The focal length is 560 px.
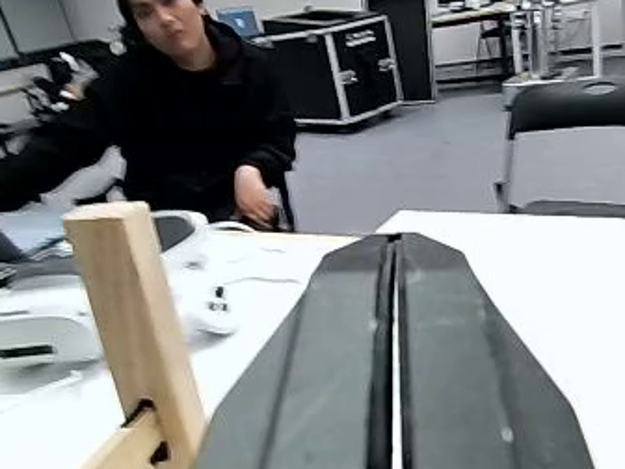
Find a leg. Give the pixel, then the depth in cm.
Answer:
(144, 341), 22.1 cm

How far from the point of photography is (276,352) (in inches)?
2.66

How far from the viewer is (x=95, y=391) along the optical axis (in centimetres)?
55.0

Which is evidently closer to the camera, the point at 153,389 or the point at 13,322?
the point at 153,389

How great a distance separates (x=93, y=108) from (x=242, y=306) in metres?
0.77

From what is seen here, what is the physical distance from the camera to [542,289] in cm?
51.8

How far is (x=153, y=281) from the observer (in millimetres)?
221

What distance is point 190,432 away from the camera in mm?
228

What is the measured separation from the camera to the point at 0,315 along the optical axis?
0.59 m

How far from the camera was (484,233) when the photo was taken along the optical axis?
25.66 inches

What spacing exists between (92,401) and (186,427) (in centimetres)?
35.1

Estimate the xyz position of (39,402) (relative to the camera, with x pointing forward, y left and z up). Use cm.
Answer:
(55.6, 24.3, -15.1)

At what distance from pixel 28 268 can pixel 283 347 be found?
2.046 feet

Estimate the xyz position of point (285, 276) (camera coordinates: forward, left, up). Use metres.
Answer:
(0.675, 0.030, -0.049)

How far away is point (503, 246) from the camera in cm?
61.2

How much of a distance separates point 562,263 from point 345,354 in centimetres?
54.8
